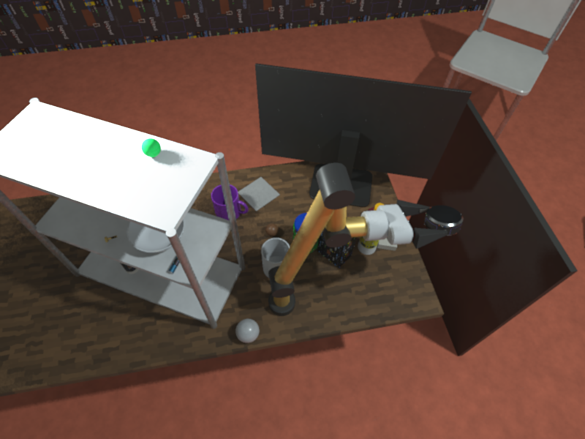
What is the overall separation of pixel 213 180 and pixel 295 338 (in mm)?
661

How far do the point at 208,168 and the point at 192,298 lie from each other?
54.0cm

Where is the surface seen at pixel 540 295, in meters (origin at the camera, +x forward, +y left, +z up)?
(1.223, -0.751, -0.232)

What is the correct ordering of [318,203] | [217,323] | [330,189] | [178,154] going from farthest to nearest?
[217,323] > [178,154] > [318,203] > [330,189]

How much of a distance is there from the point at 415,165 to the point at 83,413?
163.1 centimetres

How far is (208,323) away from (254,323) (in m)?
0.151

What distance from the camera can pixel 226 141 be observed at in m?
2.505

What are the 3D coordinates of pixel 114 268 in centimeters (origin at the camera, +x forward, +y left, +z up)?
(128.5, 56.7, -15.5)

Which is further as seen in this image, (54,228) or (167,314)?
(167,314)

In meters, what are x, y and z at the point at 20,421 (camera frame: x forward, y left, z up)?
(1.641, 1.105, -0.820)

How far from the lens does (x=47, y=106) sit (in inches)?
36.90

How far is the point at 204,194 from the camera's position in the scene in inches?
57.66

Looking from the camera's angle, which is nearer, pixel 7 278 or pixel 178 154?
pixel 178 154

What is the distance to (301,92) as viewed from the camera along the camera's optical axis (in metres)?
1.172

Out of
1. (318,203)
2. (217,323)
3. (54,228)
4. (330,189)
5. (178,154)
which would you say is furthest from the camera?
(217,323)

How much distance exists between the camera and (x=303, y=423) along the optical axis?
1.649 metres

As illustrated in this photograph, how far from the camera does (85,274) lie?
1.273m

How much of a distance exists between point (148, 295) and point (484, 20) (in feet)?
7.682

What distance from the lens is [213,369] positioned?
1761 millimetres

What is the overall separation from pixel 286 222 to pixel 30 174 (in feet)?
2.560

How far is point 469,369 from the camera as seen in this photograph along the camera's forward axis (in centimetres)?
177.1

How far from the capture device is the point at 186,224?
1.072 metres

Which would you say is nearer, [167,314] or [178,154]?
[178,154]
